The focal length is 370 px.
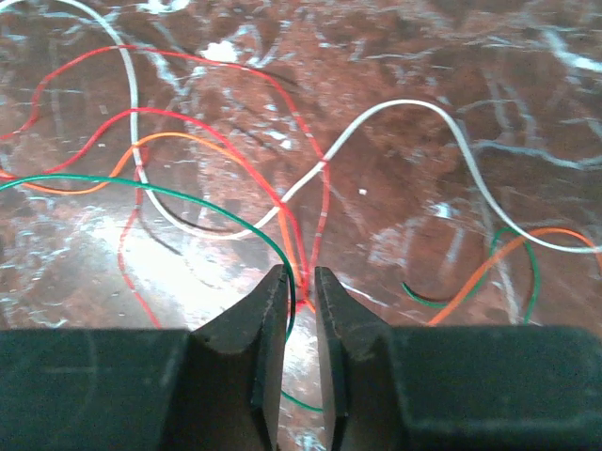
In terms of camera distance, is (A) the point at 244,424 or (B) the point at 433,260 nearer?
(A) the point at 244,424

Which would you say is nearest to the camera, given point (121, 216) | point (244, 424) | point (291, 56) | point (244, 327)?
point (244, 424)

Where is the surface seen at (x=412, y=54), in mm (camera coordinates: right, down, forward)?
(65, -104, 219)

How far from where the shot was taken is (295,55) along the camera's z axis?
226 mm

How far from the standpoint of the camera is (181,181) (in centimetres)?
24.9

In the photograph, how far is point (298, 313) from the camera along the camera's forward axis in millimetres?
92

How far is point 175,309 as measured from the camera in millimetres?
266

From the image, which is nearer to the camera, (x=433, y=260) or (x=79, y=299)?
(x=433, y=260)

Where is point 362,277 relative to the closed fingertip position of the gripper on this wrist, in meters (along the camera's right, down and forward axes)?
(0.045, 0.015, 0.097)

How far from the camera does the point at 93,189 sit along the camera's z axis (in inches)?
10.10

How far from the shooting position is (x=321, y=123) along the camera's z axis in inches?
9.12

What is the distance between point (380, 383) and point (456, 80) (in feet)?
0.753

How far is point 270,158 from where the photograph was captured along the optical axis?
23.9cm

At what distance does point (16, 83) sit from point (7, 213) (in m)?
0.093

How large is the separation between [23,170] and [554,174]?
35.4 centimetres

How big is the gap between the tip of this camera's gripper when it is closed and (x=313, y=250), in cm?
9.8

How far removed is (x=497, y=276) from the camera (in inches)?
9.28

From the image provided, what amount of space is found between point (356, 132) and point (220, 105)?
0.089 meters

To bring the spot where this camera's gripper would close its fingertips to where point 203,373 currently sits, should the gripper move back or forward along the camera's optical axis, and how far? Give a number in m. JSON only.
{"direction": "back", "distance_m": 0.109}

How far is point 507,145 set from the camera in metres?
0.222

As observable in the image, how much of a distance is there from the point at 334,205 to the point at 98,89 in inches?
6.89

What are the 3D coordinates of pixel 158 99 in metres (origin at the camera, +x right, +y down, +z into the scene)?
(-0.095, -0.085, 0.240)

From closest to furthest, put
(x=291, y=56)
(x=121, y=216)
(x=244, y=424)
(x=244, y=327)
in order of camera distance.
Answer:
(x=244, y=424)
(x=244, y=327)
(x=291, y=56)
(x=121, y=216)

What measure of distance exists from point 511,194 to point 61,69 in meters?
0.303

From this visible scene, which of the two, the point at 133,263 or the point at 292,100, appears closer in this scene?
the point at 292,100

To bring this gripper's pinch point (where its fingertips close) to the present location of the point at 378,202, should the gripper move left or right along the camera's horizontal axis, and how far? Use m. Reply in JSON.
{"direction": "right", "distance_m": 0.054}

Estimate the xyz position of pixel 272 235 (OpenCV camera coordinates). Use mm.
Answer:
(-21, 5, 248)
